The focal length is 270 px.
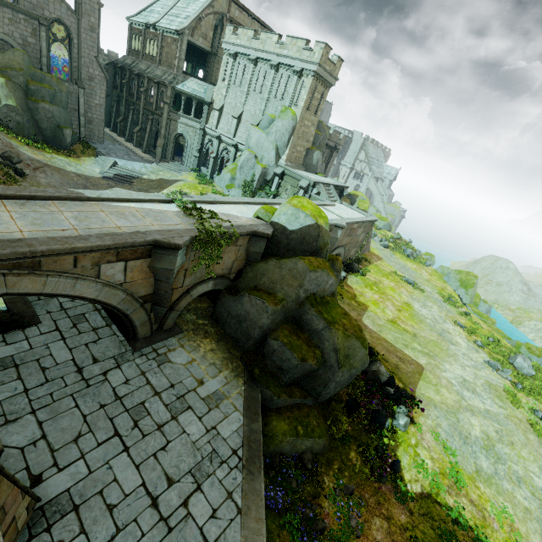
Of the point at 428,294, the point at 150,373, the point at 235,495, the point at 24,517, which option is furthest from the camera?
the point at 428,294

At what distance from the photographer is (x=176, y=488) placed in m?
7.81

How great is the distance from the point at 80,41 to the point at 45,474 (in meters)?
40.0

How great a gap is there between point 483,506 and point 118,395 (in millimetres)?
15023

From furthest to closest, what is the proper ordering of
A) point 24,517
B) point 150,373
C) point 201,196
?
point 201,196, point 150,373, point 24,517

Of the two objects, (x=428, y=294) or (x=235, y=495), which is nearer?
(x=235, y=495)

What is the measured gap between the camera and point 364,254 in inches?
1286

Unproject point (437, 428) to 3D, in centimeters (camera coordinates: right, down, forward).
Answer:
(805, 759, 1310)

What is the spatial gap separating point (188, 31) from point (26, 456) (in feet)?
135

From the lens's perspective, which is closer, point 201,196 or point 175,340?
point 175,340

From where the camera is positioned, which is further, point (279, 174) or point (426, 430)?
point (279, 174)

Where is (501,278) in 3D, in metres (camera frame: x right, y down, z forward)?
(50.69, 1.58, 59.53)

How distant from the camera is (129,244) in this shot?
28.4 feet

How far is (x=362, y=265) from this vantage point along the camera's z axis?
2909cm

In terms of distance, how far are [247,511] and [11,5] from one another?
41850mm

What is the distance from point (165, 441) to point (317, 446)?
240 inches

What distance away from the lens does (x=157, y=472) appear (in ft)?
26.2

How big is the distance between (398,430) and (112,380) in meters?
12.0

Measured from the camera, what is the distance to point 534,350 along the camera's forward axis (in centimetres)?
2391

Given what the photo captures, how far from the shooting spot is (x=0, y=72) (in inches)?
958

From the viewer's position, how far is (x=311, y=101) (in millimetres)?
27438

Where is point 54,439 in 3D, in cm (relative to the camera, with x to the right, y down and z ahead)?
(-624, 487, 781)

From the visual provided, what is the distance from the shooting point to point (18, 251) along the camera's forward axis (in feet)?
21.6
